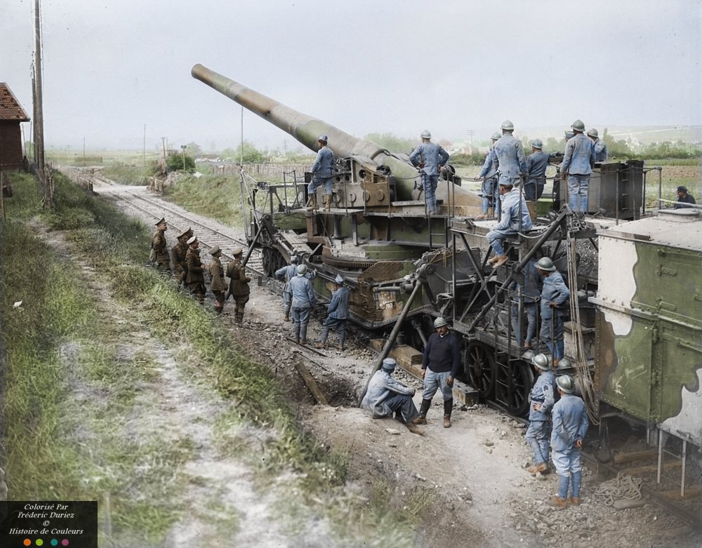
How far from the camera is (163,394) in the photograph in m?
6.52

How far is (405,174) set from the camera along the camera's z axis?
40.8ft

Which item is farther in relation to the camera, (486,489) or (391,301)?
(391,301)

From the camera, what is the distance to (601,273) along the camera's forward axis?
698 cm

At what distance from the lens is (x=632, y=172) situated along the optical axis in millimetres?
10008

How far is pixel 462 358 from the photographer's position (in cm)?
1001

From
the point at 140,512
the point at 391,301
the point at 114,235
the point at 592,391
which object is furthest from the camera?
the point at 114,235

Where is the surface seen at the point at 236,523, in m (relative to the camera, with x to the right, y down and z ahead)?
(-0.76, 1.64, 4.82)

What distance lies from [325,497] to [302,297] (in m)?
6.55

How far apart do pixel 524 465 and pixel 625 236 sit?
2576 millimetres

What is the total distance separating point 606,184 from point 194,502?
7493mm

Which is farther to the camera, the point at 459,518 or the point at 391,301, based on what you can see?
the point at 391,301

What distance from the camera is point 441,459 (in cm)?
756

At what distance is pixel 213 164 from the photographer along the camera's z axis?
37.2 metres

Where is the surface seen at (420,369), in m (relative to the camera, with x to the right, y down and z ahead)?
(0.97, 1.34, 10.25)

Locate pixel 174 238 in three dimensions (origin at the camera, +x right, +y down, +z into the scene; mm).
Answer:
(-4947, -1003, 20500)

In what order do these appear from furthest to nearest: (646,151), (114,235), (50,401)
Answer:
(646,151), (114,235), (50,401)

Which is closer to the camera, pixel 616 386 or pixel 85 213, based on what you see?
pixel 616 386

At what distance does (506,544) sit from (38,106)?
13.1 m

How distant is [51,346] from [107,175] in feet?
107

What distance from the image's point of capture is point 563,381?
6.62m

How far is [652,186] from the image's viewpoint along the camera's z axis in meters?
24.9

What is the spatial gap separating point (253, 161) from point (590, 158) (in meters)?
30.6
